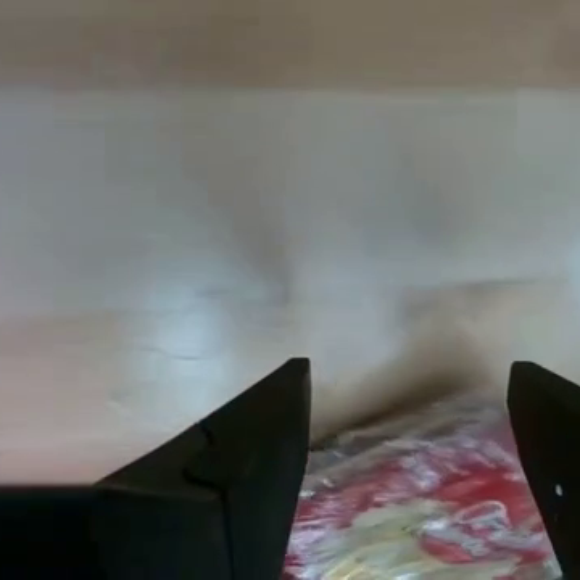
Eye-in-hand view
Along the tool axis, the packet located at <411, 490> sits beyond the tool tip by 29 mm.
